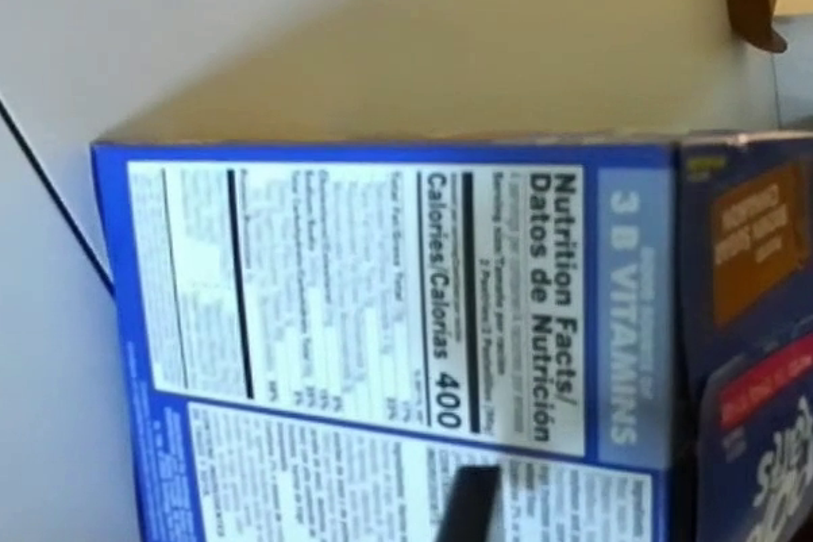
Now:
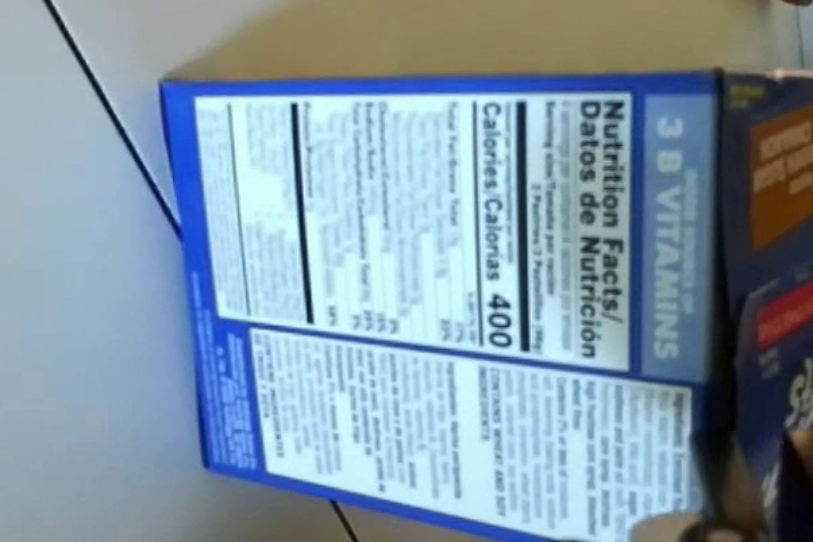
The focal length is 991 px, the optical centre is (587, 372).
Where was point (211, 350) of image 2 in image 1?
[148, 424]
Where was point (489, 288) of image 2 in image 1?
[436, 366]
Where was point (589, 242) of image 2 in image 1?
[541, 321]
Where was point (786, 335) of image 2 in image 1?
[753, 412]
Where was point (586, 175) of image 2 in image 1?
[537, 250]
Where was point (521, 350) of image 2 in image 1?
[471, 432]
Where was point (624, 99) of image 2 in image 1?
[576, 172]
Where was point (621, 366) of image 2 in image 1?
[577, 451]
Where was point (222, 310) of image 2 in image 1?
[158, 382]
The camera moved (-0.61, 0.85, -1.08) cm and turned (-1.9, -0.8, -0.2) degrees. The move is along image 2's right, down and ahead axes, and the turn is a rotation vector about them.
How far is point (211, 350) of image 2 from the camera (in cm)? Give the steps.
Same point in image 1: (148, 424)
Lens distortion: small
Corrected for the turn = (148, 424) rotated by (1.9, 0.8, 0.2) degrees = (165, 389)
Parallax in x = 165 - 211 = -46 px
Pixels from centre = 165 - 587 = -422 px
Depth = (focal length · move right - pixels from centre · move ahead) / parallax = (991 · (-0.61) - (-422) · (-1.08)) / (-46) = (-604.51 - 455.76) / (-46) = -1060.27 / (-46) = 23.0 cm
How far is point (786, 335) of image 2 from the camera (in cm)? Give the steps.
Same point in image 1: (753, 412)
Lens distortion: small
Corrected for the turn = (753, 412) rotated by (1.9, 0.8, 0.2) degrees = (767, 380)
Parallax in y = 380 - 335 = 45 px
Pixels from centre = 380 - 372 = 8 px
Depth = (focal length · move down - pixels from centre · move ahead) / parallax = (991 · 0.85 - 8 · (-1.08)) / 45 = (842.35 - (-8.64)) / 45 = 850.99 / 45 = 18.9 cm
